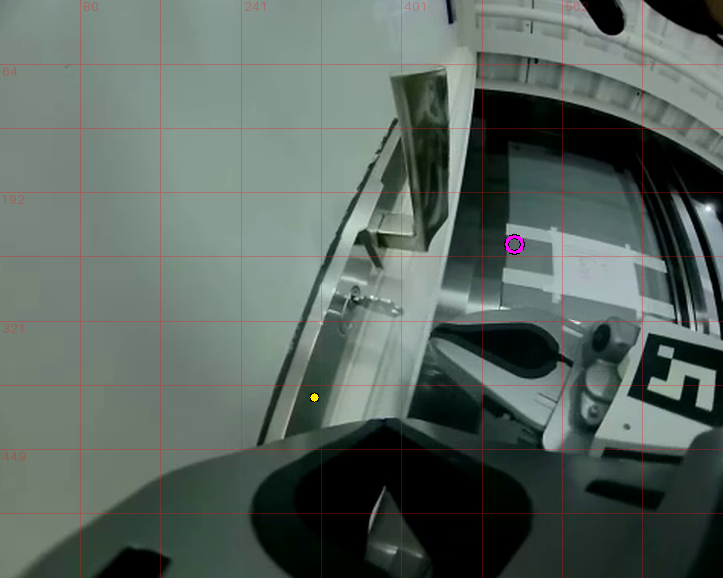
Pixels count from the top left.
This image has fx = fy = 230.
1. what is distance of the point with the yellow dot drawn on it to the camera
15.2 centimeters
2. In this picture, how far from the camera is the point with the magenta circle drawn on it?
65.7 centimeters
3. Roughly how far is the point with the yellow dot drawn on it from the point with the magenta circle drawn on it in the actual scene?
76.8 centimeters
